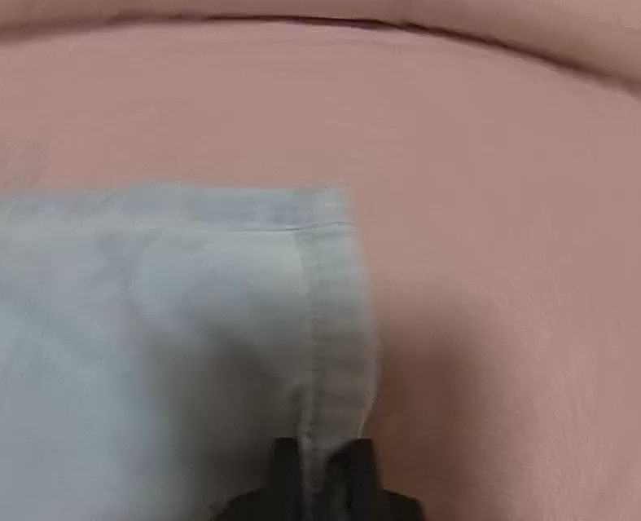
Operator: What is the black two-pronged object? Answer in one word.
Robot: Gripper
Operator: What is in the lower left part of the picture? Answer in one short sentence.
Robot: It is a piece of pale blue cloth with stitched edges.
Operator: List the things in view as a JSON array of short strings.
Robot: ["pale blue fabric with stitched hems", "pink fabric surface", "black gripper"]
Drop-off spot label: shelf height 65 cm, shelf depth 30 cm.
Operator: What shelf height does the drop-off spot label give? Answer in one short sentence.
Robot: The label gives a shelf height of 65 cm.
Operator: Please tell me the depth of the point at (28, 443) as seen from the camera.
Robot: 11 cm
